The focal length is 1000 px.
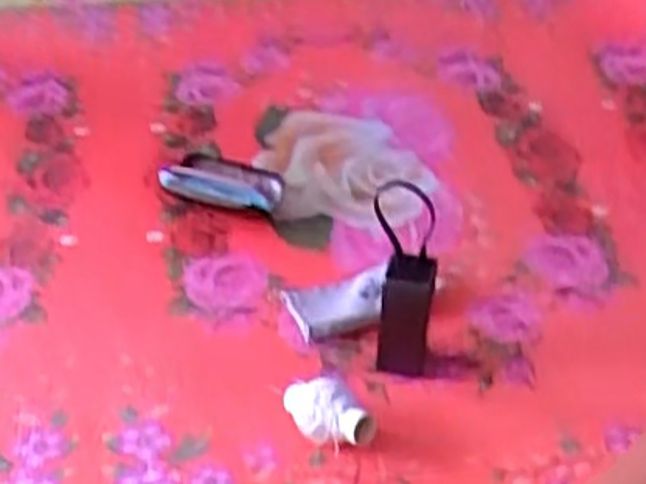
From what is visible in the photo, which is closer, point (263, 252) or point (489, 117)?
point (263, 252)

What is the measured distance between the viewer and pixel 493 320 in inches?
44.47

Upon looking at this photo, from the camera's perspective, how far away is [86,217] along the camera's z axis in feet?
4.042

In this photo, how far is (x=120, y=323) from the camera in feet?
3.545

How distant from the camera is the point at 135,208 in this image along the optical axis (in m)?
1.224

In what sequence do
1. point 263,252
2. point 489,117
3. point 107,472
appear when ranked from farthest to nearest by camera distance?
point 489,117 → point 263,252 → point 107,472

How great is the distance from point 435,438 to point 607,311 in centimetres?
29.5

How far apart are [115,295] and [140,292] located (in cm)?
2.9

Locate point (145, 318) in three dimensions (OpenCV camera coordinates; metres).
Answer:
(-0.195, 0.084, 1.078)

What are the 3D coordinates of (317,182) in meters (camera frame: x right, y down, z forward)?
(-0.009, -0.077, 1.317)

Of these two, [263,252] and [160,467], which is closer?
[160,467]

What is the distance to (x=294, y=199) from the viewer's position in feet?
4.163

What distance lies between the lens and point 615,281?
3.911 feet

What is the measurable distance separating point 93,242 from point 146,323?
0.189m

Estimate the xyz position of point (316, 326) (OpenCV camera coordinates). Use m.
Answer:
(-0.008, 0.092, 1.082)

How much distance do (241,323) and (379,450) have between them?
244mm

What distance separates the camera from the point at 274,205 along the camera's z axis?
4.091 feet

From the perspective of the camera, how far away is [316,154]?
1.370 meters

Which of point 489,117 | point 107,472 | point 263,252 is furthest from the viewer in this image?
point 489,117

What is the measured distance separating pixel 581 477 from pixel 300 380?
285mm

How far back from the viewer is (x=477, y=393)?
1031mm

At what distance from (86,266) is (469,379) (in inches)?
18.40
